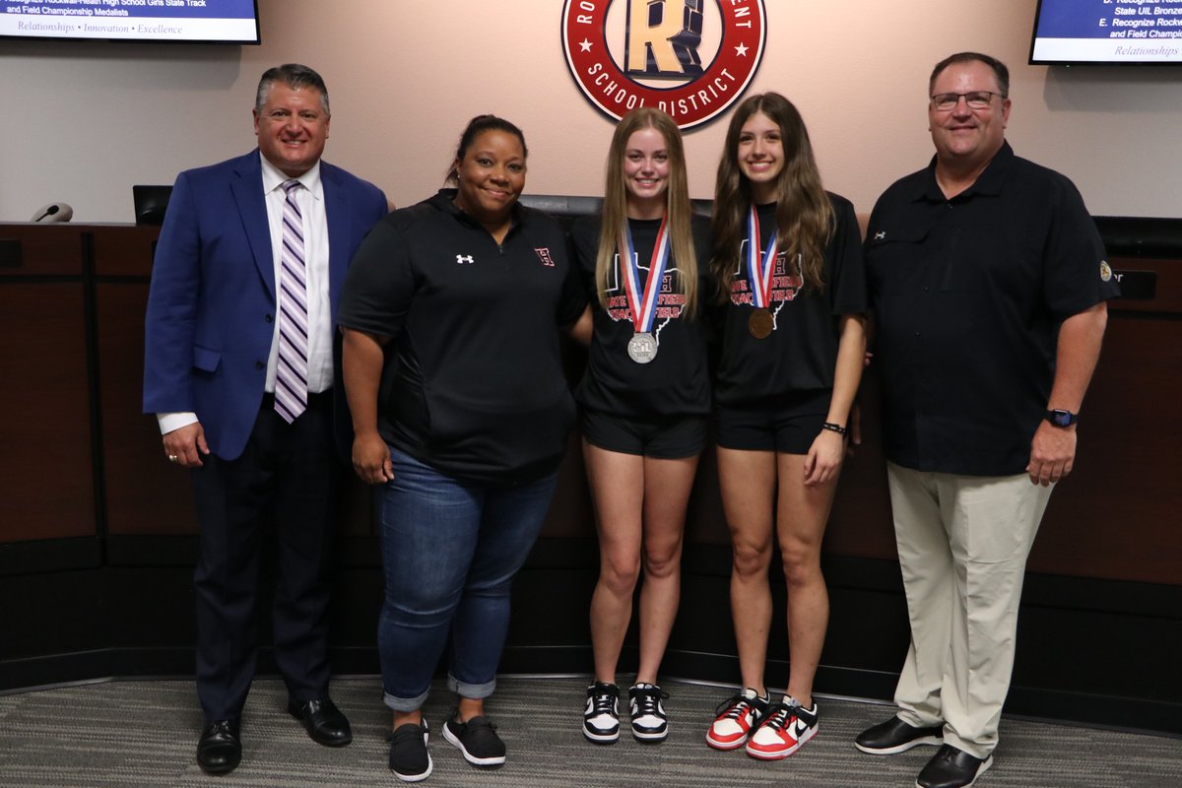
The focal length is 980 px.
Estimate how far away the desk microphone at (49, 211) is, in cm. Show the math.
Edges: (33, 216), (72, 216)
Real span parallel to the image plane ≈ 11.4 cm
Span in the image = 72 - 33 = 39 px
Depth = focal length · real span / span in the image = 980 · 11.4 / 39 = 286.5 cm
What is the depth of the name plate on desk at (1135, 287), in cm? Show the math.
Edges: (1114, 281), (1157, 281)
Real span parallel to the image plane ≈ 10.6 cm
Span in the image = 1157 - 1114 = 43 px
Depth = focal length · real span / span in the image = 980 · 10.6 / 43 = 241.6 cm
